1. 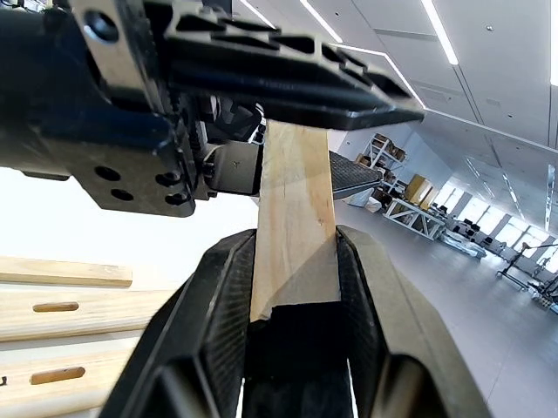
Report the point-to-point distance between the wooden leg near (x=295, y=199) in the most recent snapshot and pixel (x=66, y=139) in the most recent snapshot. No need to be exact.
I get 7 cm.
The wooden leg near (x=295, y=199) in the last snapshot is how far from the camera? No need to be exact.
That's 11 cm.
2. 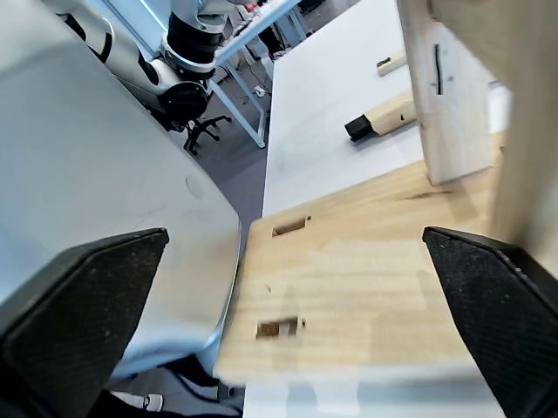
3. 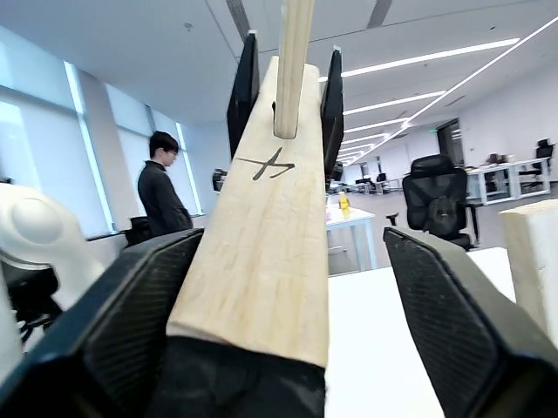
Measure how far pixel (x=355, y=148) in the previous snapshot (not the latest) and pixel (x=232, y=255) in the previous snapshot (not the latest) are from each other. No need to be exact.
Around 19 cm, point to point.
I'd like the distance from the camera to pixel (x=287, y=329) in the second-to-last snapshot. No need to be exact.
Estimated at 19 cm.
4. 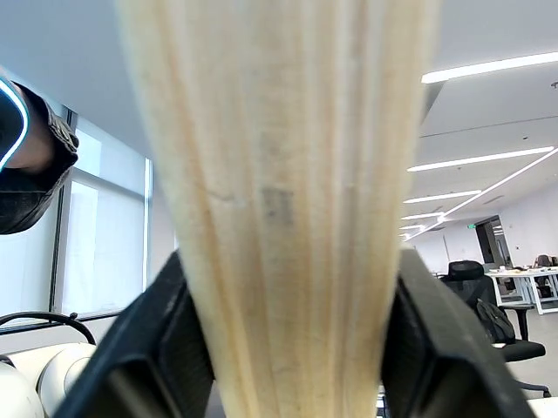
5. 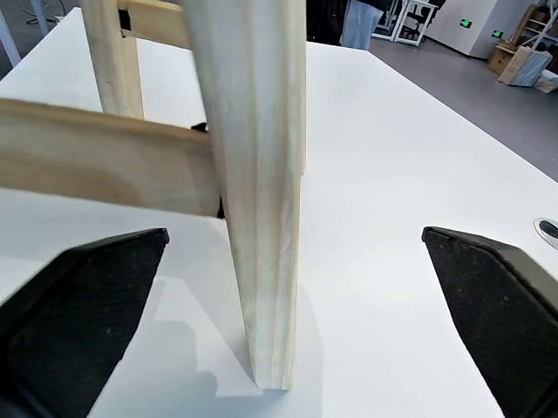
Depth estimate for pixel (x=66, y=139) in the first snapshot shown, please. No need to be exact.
It's roughly 7 cm from the lens.
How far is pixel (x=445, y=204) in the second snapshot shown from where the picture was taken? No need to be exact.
I'd estimate 18 cm.
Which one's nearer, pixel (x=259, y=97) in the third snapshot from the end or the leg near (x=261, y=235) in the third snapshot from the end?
The closer one is the leg near (x=261, y=235) in the third snapshot from the end.
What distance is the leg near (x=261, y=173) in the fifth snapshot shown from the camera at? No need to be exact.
7 cm or so.
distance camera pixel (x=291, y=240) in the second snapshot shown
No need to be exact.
It's 25 cm away.
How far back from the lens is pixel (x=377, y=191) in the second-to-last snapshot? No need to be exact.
Approximately 5 cm.
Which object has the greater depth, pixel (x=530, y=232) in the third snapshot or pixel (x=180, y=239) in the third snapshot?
The farther one is pixel (x=530, y=232) in the third snapshot.
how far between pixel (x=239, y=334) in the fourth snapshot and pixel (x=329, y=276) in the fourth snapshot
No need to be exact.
It comes to 3 cm.
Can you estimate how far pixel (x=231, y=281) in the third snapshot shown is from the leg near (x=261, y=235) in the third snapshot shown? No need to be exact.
Best guess: 2 cm.
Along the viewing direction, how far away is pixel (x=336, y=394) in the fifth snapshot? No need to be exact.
Roughly 14 cm.
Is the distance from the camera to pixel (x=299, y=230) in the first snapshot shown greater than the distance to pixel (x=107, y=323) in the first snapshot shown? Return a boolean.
False
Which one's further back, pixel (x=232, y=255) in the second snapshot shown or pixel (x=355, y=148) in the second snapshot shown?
Pixel (x=355, y=148) in the second snapshot shown lies farther out.
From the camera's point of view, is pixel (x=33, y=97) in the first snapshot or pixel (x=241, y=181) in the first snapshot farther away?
Pixel (x=241, y=181) in the first snapshot is farther.
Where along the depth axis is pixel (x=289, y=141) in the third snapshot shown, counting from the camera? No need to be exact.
Around 12 cm.
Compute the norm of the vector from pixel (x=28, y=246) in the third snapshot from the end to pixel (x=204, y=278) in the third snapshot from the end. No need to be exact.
Looks like 26 cm.
